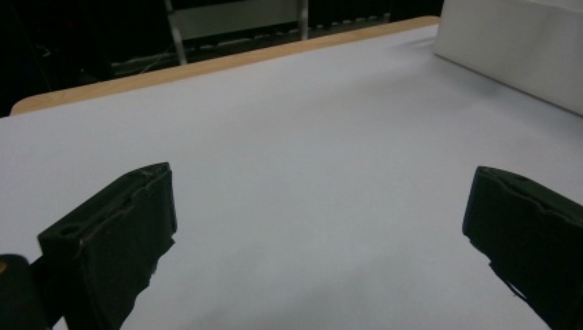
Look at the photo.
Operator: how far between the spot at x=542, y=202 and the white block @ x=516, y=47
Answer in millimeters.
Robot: 378
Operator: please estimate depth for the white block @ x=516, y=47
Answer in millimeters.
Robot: 349
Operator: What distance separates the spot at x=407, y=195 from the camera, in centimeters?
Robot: 24.1
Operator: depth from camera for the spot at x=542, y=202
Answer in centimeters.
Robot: 6.9
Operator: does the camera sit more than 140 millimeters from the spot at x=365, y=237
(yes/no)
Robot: Yes
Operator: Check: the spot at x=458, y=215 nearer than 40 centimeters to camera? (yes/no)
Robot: Yes
